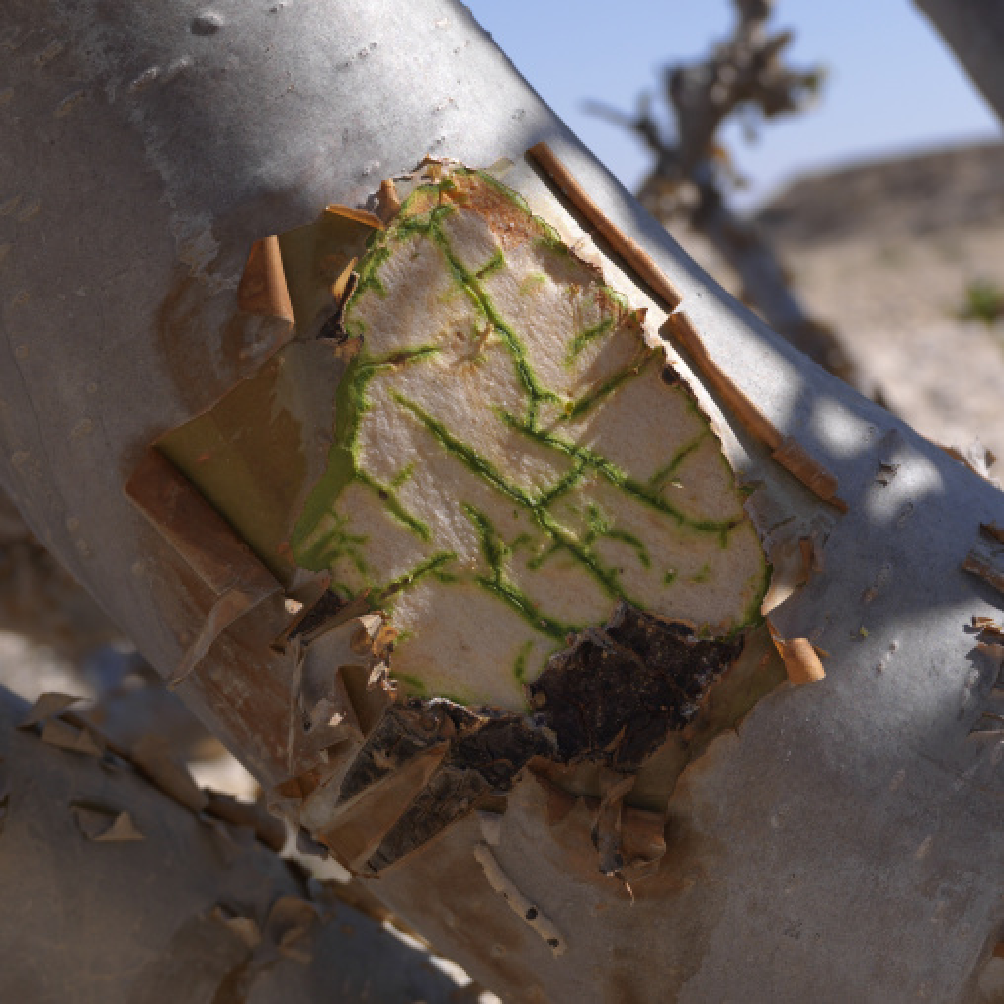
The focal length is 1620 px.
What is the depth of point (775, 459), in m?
0.324
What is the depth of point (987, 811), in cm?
33.1
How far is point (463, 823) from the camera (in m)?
0.335
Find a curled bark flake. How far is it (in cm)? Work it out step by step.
Pixel: (200, 550)
Opposite edges: (151, 449), (234, 621)
Apparent size = sqrt((234 - 151)^2 + (621 - 449)^2) = 191 px
Real size ≈ 3.8 cm
Depth = focal length * real size / apparent size = 1620 * 3.8 / 191 = 32.2 cm
